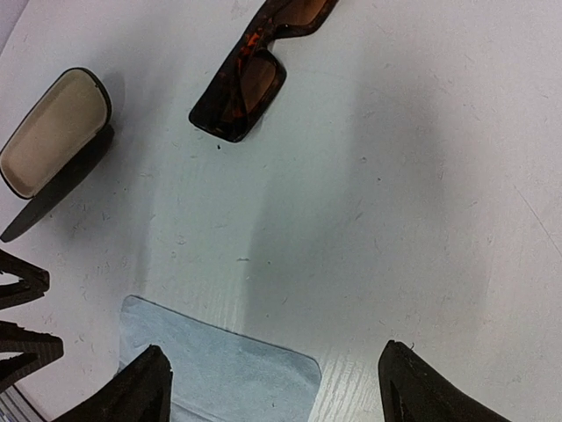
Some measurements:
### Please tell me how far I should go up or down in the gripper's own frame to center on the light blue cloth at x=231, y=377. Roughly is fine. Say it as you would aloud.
Three inches down.

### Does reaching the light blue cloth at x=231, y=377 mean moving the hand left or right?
Left.

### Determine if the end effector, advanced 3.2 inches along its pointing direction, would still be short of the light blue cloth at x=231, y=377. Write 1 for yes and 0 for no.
0

